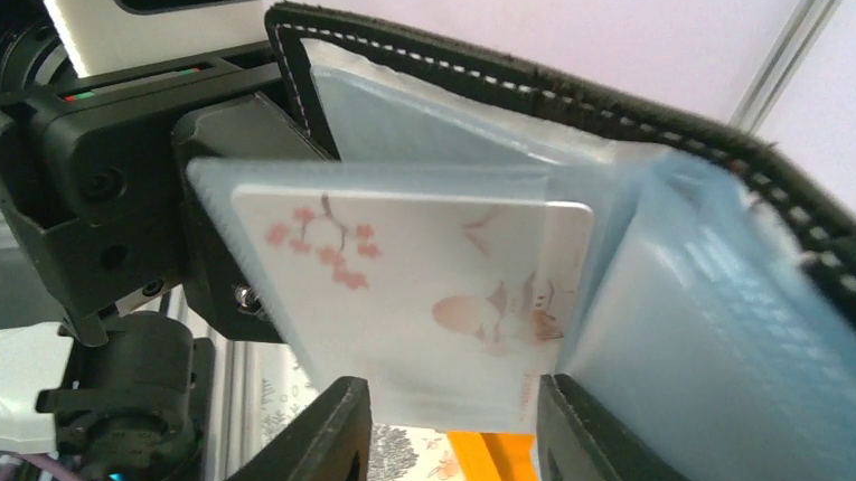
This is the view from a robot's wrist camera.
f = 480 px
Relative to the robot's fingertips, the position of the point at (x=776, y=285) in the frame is higher.
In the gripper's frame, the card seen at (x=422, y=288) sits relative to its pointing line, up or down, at 24 mm up.
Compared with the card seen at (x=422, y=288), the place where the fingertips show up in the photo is lower.
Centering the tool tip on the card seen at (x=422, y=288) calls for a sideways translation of 7 mm to the left.
